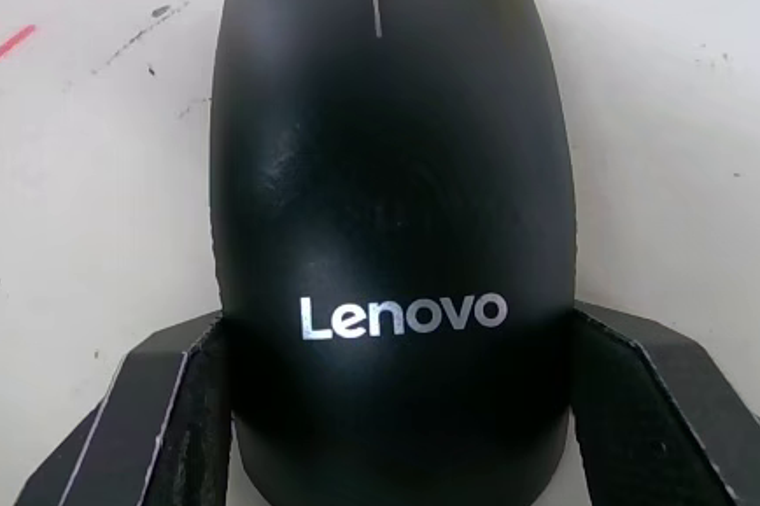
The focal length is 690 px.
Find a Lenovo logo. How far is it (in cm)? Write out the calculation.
Pixel: (352, 321)
Opposite edges: (302, 319), (507, 313)
Size in the image = √((507 − 302)² + (319 − 313)²) = 205 px
Real size ≈ 2.6 cm
Distance from the camera = focal length × real size ÷ size in the image = 690 × 2.6 ÷ 205 = 8.8 cm
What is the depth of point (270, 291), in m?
0.091
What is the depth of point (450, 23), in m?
0.100
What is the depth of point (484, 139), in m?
0.093
